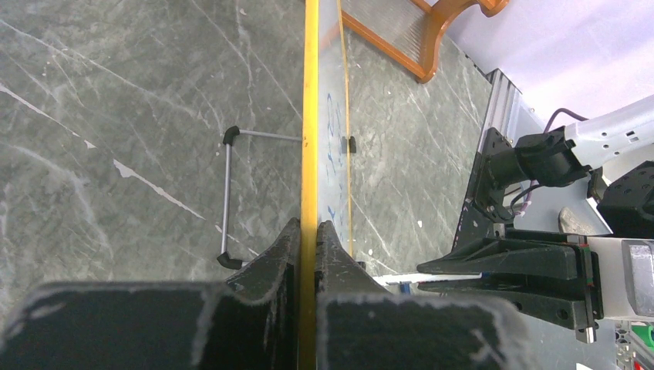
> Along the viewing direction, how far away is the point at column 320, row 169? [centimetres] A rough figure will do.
Estimated at 14cm.
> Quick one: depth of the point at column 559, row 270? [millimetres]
Estimated at 244mm.
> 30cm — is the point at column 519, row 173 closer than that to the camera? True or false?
False
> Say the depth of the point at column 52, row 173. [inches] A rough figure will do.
It's roughly 11in from the lens.
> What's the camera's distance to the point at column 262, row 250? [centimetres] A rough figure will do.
About 36cm from the camera.
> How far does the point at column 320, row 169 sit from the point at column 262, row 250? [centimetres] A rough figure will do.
I'd say 24cm.
